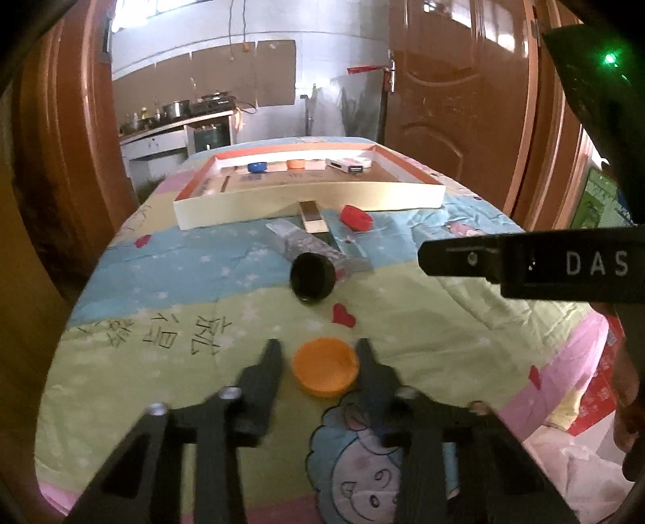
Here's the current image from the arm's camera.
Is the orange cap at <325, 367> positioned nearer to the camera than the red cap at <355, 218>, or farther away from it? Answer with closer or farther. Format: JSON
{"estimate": "closer"}
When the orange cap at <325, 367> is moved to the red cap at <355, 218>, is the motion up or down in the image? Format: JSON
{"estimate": "up"}
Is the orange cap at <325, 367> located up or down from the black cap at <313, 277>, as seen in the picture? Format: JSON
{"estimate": "down"}
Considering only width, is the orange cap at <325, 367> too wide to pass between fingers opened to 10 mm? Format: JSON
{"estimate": true}
